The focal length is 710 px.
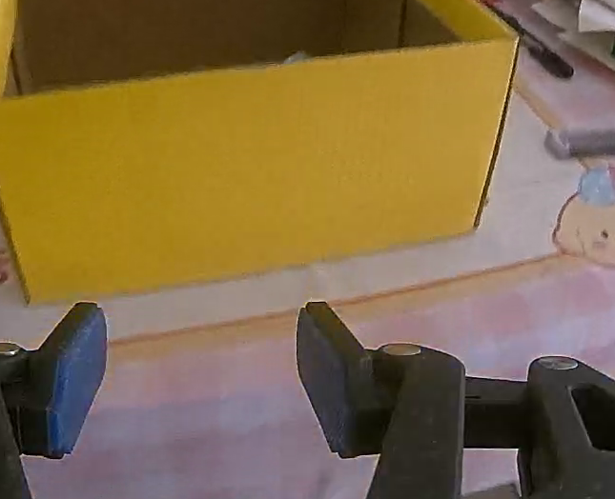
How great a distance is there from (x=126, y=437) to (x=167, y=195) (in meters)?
0.11

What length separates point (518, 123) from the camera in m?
0.47

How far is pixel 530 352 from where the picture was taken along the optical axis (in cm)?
33.6

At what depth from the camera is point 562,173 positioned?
17.21 inches

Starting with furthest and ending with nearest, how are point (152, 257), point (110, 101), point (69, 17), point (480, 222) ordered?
point (69, 17) → point (480, 222) → point (152, 257) → point (110, 101)

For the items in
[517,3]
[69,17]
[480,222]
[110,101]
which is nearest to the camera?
[110,101]

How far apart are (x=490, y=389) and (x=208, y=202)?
23.8cm

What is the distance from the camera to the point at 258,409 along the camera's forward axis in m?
0.30

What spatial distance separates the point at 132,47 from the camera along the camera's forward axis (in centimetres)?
47.8

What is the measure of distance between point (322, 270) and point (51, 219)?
0.14 metres

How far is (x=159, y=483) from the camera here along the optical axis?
0.903ft

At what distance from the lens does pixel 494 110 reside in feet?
1.10

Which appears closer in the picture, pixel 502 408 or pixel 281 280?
pixel 502 408

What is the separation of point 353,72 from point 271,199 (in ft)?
0.23

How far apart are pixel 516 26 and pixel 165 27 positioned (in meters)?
0.30

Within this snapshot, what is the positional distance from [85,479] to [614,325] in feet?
0.88

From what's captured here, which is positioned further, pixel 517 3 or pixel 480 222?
pixel 517 3

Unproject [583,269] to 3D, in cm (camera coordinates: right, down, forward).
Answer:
(15.4, 1.5, 37.7)

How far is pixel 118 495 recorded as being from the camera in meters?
0.27

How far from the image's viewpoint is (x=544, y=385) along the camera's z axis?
8.7 cm

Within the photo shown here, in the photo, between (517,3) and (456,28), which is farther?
(517,3)

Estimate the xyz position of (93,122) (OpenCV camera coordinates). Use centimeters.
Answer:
(-8.5, -5.0, 27.1)

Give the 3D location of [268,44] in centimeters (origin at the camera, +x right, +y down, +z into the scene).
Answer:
(-2.7, -15.0, 50.8)
